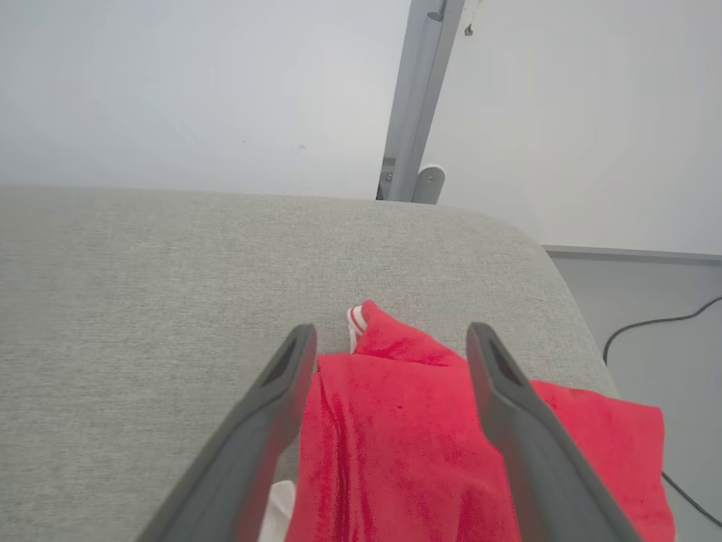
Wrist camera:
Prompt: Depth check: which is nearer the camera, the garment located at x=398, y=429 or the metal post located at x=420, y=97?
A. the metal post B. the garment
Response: B. the garment

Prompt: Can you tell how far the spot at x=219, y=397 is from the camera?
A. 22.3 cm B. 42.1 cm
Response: A. 22.3 cm

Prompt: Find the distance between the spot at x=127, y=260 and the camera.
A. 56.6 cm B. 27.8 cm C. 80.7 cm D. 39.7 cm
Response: B. 27.8 cm

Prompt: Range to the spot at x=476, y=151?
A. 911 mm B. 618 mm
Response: B. 618 mm

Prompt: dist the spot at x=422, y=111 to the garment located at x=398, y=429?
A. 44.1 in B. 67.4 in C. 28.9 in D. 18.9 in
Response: D. 18.9 in

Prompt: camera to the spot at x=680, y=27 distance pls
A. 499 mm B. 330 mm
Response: A. 499 mm

